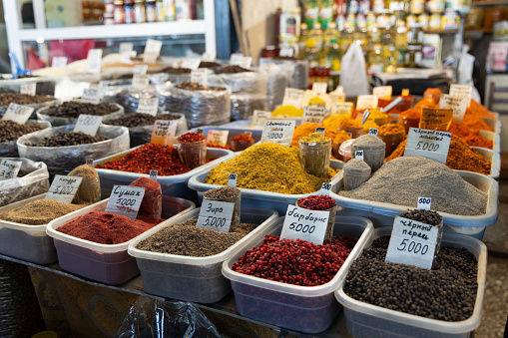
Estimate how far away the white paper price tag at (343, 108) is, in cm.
229.9
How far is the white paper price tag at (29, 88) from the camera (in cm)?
273.2
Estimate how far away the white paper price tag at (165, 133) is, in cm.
191.3
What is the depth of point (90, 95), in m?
2.398
